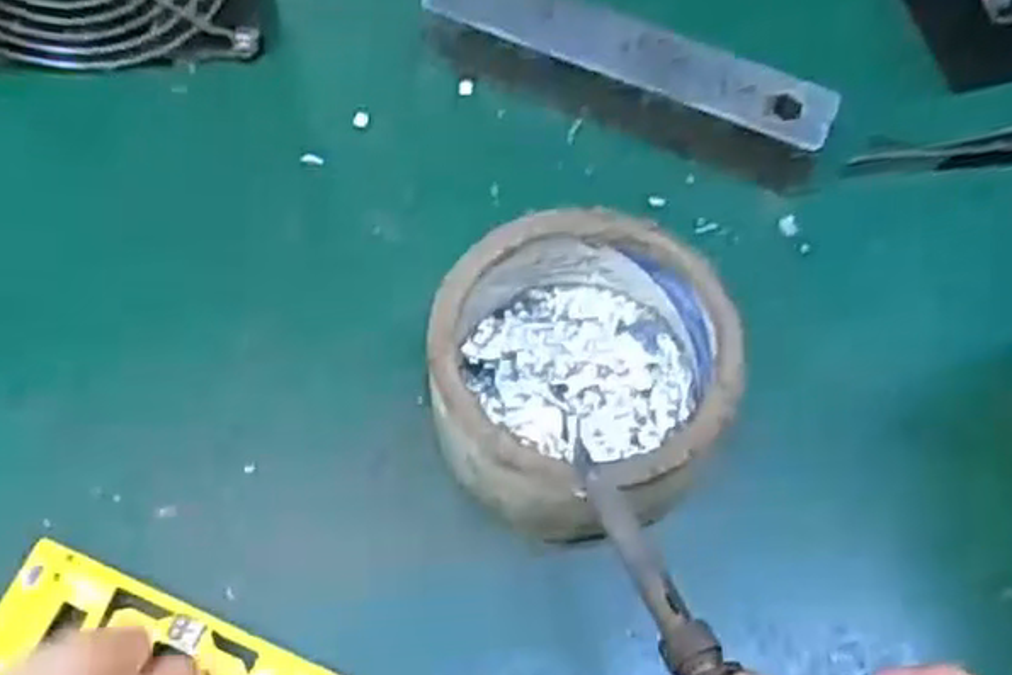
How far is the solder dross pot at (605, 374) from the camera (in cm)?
32.8
